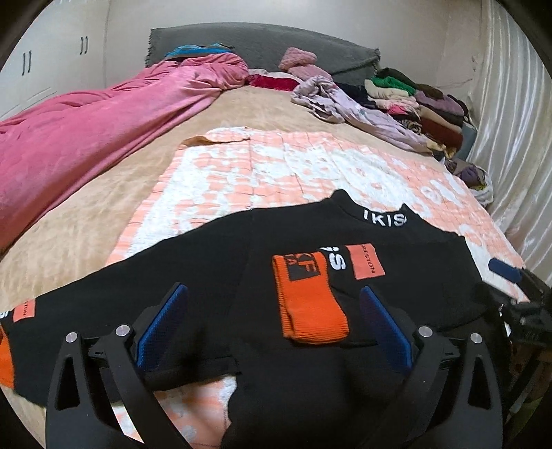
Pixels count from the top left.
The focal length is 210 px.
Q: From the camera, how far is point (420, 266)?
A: 22.5 centimetres.
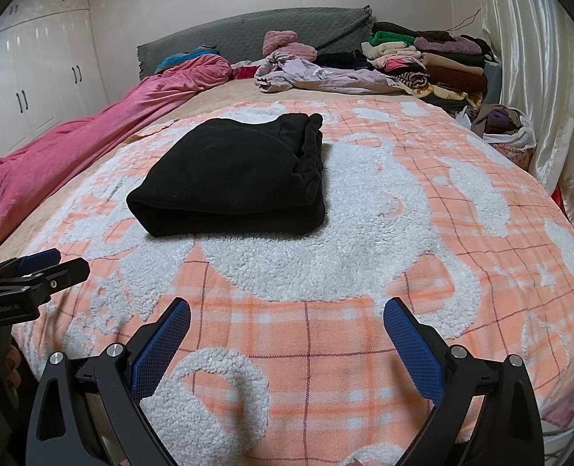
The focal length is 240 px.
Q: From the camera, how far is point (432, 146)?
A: 34.4 centimetres.
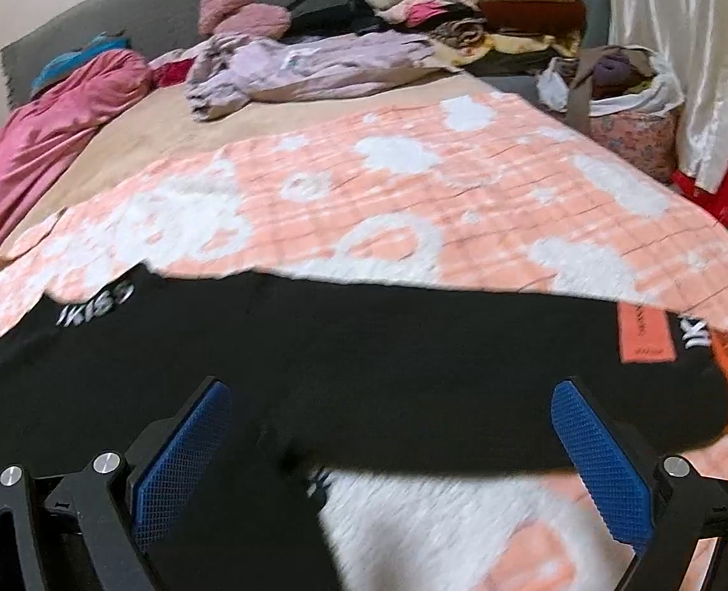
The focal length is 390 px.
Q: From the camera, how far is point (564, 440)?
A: 9.9 centimetres.
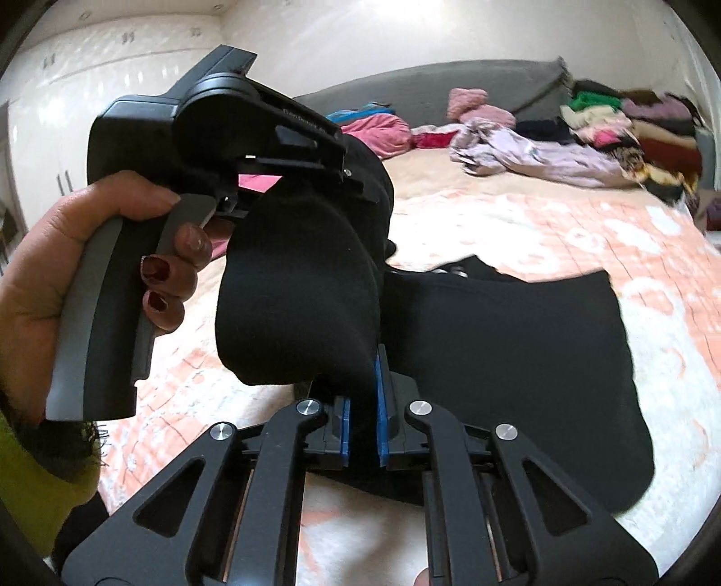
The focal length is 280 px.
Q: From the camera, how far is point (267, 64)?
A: 192.5 centimetres.
